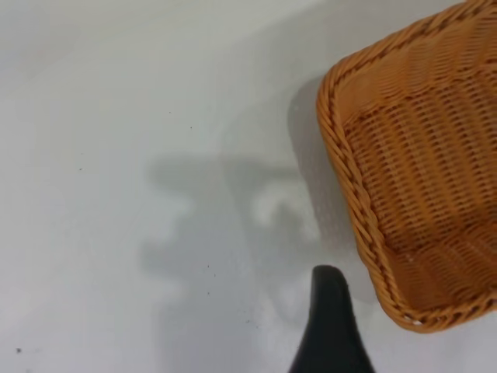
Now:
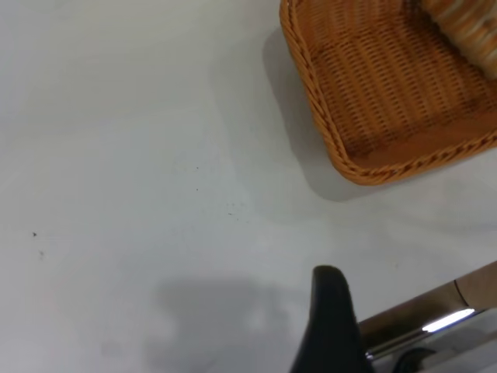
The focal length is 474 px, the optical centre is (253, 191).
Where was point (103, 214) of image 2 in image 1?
[93, 323]
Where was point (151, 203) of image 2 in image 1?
[151, 309]
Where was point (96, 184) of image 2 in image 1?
[83, 286]
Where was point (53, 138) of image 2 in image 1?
[28, 230]
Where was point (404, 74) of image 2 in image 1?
[466, 148]
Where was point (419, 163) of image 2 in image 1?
[489, 302]
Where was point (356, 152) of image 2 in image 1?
[401, 249]
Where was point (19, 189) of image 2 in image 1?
out of view
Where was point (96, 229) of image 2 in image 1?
[86, 342]
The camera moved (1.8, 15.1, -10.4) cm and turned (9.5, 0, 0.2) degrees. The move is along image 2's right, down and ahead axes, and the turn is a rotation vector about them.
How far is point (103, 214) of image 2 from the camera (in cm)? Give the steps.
Same point in image 1: (93, 323)
Lens distortion: small
With the camera's turn undone = (93, 323) rotated by (-9.5, 0, -0.2) degrees = (83, 413)
Disparity in y = 413 - 214 = 199 px
Pixels from centre = 413 - 191 = 222 px
Depth = (focal length × move down - pixels from centre × move ahead) / disparity = (474 × 15.1 - 222 × (-10.4)) / 199 = (7157.4 - (-2308.8)) / 199 = 9466.2 / 199 = 47.6 cm
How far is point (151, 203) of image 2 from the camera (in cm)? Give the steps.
Same point in image 1: (151, 309)
Lens distortion: small
With the camera's turn undone = (151, 309) rotated by (-9.5, 0, -0.2) degrees = (146, 397)
Disparity in y = 397 - 203 = 194 px
Pixels from centre = 397 - 191 = 206 px
Depth = (focal length × move down - pixels from centre × move ahead) / disparity = (474 × 15.1 - 206 × (-10.4)) / 194 = (7157.4 - (-2142.4)) / 194 = 9299.8 / 194 = 47.9 cm
